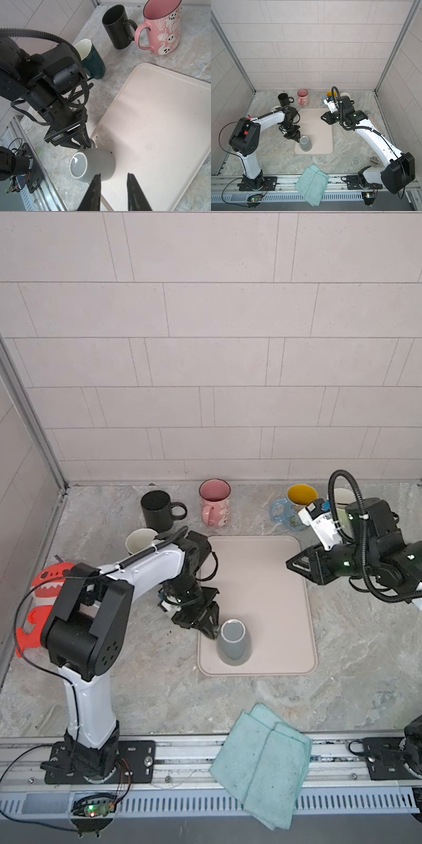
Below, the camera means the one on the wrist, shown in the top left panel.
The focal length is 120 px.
how far the dark green mug at <92, 62> from gripper fingers

about 14.3 inches

